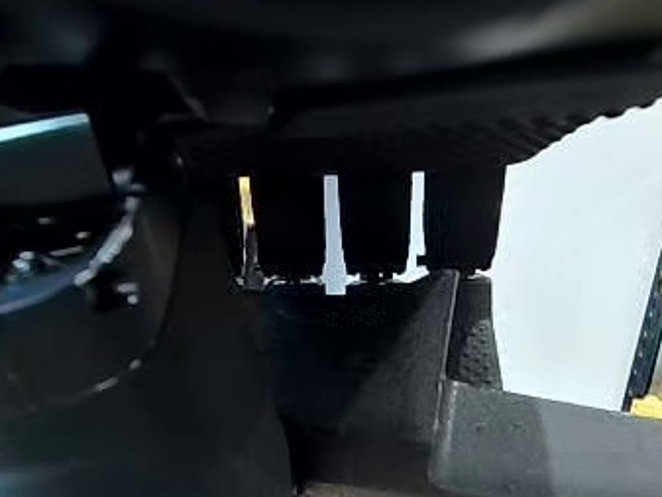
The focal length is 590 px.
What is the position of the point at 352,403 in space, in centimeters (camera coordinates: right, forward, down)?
(0.4, 8.3, 2.3)

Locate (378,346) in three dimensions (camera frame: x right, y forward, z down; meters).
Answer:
(0.008, 0.093, 0.016)

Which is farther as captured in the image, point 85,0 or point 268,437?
point 268,437

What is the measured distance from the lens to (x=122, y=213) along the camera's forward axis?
0.200 feet

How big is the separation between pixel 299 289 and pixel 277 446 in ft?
0.123

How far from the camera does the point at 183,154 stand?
7.0cm

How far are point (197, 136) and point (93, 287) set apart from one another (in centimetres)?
2.2

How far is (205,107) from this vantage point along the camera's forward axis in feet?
0.206

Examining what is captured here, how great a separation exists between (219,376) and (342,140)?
0.036 m

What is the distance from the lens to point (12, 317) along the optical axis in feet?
0.183

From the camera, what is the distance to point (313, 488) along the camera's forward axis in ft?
0.270

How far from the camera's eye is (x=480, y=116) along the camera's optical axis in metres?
0.068

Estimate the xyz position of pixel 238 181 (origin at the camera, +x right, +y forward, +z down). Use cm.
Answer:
(-1.4, 9.3, -1.0)

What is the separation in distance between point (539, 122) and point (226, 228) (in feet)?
0.146

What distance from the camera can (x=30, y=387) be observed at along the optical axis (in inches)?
2.33

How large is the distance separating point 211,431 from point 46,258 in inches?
1.06

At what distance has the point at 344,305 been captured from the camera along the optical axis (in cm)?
10.3

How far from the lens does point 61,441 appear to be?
0.062 m

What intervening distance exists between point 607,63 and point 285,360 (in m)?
0.056
